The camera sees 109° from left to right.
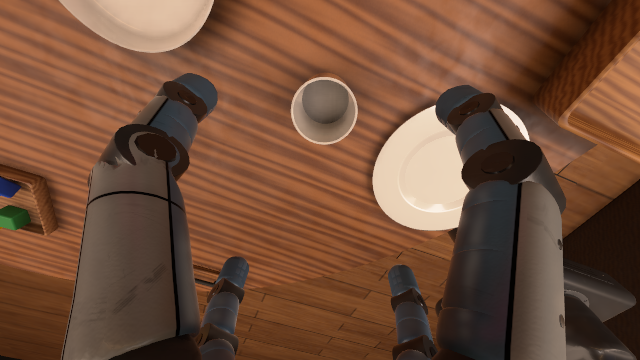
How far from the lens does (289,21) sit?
12.36 inches

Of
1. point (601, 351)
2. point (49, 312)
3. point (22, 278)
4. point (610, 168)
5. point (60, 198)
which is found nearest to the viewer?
point (601, 351)

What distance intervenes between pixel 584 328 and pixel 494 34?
19.77 inches

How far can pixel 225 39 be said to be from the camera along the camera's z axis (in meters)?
0.328

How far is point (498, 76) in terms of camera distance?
33.7 cm

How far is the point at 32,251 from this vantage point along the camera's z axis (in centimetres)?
57.7

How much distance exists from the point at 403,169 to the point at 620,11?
30.1 centimetres

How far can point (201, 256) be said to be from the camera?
56.0cm

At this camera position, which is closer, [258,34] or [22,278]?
[258,34]

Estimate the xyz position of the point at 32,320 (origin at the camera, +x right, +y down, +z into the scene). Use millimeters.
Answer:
(-2819, 1378, 2257)

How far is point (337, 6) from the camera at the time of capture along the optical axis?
303mm

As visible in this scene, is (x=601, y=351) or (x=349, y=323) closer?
(x=601, y=351)

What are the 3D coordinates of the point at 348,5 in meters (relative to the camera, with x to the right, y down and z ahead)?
(0.037, -0.229, 0.302)

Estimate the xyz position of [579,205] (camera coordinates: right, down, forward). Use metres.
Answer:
(1.501, 0.148, 1.332)

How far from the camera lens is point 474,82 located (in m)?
0.342

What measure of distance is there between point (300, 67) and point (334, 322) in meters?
2.240

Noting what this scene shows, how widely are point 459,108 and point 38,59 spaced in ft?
1.877

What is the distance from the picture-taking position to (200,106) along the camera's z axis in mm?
89

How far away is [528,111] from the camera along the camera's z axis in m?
0.360

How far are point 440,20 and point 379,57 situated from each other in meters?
0.087

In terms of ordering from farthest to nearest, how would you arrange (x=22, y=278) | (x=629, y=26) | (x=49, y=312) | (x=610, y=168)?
(x=49, y=312), (x=22, y=278), (x=610, y=168), (x=629, y=26)

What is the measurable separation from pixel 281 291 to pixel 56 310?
2.188 metres

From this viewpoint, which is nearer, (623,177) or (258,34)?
(258,34)
